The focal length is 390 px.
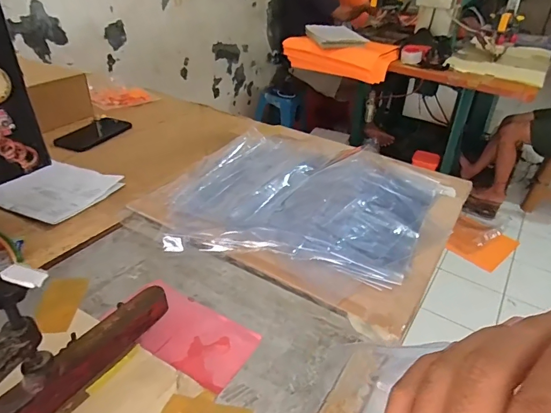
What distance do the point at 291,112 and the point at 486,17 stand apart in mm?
1242

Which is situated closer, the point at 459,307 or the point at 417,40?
the point at 459,307

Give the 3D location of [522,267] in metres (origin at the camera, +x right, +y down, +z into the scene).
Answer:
(1.272, 0.314, 1.955)

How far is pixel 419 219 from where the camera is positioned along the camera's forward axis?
64.1 cm

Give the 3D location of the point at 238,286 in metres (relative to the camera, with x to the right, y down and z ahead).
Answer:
(-0.048, 0.106, 0.525)

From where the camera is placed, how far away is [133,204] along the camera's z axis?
67.1 centimetres

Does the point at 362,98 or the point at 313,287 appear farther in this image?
the point at 362,98

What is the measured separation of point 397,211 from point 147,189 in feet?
1.429

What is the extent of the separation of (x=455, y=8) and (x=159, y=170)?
2057mm

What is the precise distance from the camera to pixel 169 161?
83.2 cm

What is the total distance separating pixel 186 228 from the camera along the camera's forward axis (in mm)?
615

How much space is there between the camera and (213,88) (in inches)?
96.57

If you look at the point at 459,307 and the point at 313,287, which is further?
the point at 459,307

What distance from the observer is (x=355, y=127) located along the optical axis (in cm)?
264.0

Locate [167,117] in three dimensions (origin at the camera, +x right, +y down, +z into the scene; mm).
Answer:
(-274, -227, 1028)

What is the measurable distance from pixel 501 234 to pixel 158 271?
2.101m

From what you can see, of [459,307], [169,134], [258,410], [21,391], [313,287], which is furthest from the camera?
[459,307]

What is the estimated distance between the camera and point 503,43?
81.27 inches

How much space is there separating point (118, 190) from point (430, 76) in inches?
67.63

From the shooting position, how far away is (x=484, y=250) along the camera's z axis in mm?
2000

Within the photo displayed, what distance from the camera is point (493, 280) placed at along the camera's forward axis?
1.860m

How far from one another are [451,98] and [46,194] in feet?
8.241

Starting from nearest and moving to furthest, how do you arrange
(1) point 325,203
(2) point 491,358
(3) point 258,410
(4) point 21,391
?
(2) point 491,358 < (4) point 21,391 < (3) point 258,410 < (1) point 325,203
